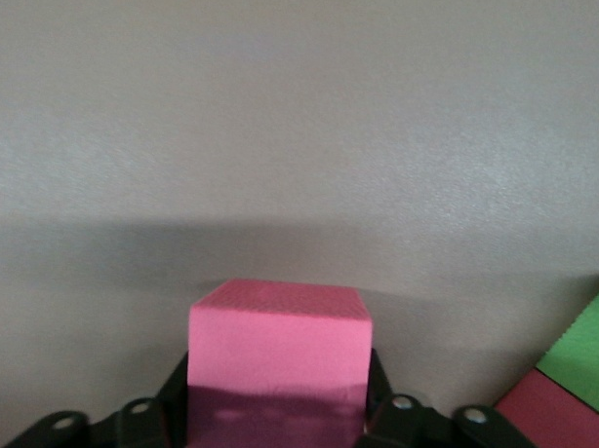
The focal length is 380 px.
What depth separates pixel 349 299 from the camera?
0.15 metres

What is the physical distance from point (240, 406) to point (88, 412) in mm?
115

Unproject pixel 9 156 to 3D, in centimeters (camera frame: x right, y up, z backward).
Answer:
(-14.4, 3.4, -18.8)

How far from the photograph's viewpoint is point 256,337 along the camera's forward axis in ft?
0.40

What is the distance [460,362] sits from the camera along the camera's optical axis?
17.5 centimetres

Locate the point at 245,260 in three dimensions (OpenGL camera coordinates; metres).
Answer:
(-0.026, -0.018, -0.182)

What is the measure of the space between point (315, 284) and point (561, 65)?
15.2 centimetres

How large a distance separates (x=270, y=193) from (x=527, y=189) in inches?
4.70

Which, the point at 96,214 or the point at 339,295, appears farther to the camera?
the point at 96,214

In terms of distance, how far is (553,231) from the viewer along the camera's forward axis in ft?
0.56

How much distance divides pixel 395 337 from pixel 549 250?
0.08 metres

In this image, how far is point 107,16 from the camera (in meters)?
0.18

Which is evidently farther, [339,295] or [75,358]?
[75,358]

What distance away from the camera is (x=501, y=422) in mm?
100

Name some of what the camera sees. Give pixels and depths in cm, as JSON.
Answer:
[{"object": "pink foam cube", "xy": [278, 366], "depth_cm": 12.2}]

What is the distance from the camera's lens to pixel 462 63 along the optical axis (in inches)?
6.78

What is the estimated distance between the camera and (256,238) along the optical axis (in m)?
0.18
